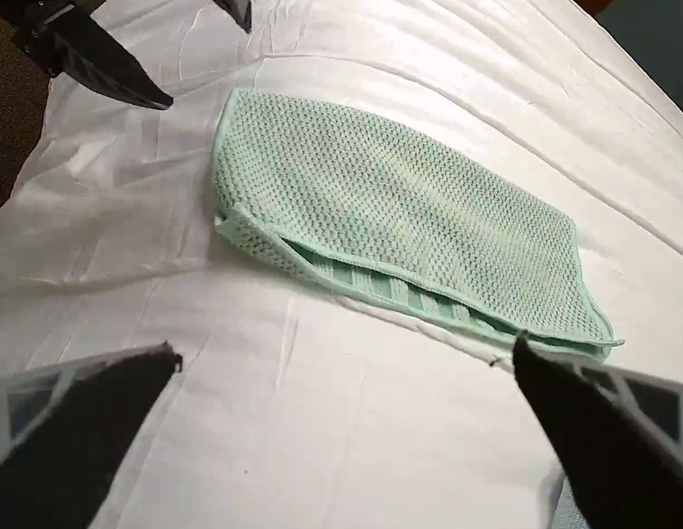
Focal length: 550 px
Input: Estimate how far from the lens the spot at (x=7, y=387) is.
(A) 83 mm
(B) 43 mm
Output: (A)
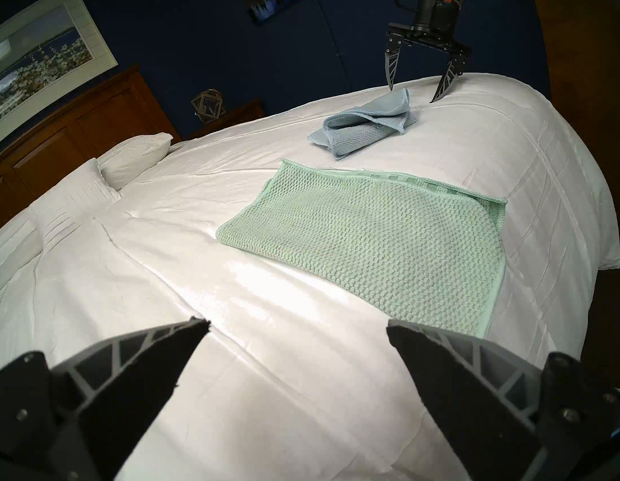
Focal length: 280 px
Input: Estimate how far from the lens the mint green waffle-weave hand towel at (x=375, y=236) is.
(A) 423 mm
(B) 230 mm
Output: (B)
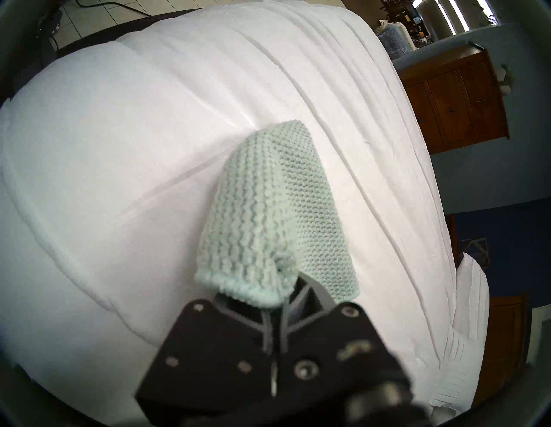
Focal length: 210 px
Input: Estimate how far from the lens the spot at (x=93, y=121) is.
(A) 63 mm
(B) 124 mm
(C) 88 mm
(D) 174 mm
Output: (C)
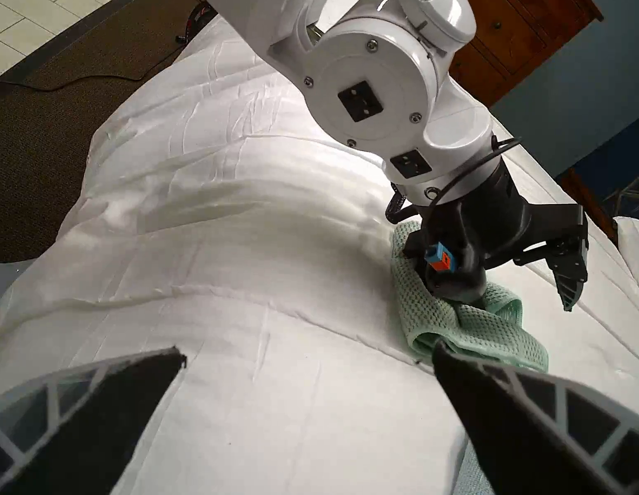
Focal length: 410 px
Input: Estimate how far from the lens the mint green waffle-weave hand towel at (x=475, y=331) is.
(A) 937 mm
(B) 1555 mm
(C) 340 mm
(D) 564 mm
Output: (C)
